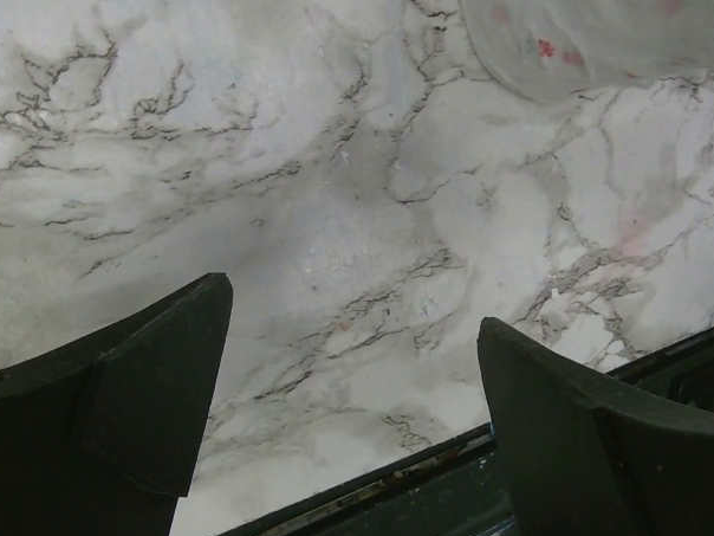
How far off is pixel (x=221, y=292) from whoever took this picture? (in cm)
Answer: roughly 15.5 cm
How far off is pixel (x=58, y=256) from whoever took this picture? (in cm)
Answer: roughly 18.0 cm
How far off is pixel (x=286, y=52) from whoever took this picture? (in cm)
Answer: roughly 19.9 cm
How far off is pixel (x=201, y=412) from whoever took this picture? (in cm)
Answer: roughly 13.0 cm
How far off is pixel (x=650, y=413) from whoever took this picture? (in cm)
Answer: roughly 7.2 cm
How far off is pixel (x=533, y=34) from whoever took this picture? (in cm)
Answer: roughly 19.9 cm
